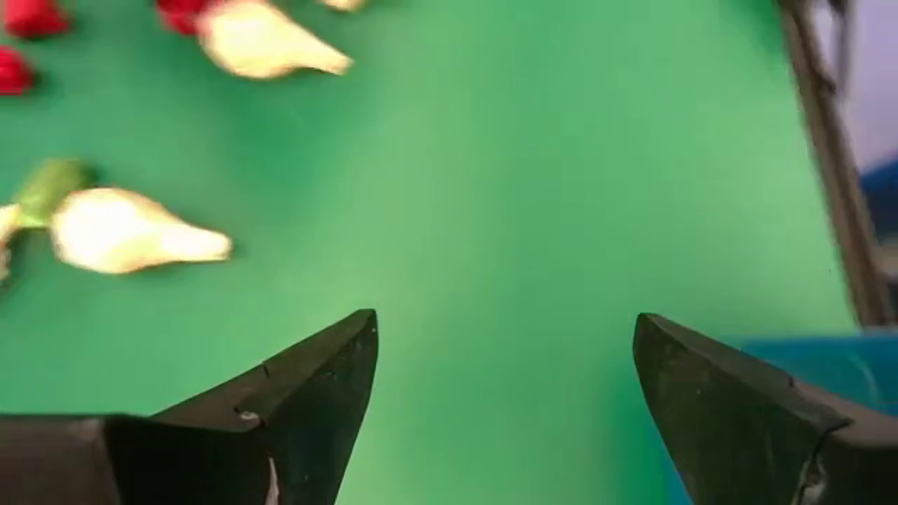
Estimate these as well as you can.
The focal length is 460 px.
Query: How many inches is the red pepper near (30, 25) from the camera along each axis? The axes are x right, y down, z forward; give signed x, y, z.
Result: (-9.5, -5.2, 10.1)
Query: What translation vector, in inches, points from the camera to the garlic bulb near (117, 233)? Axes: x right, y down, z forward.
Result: (-6.1, -0.4, 8.2)
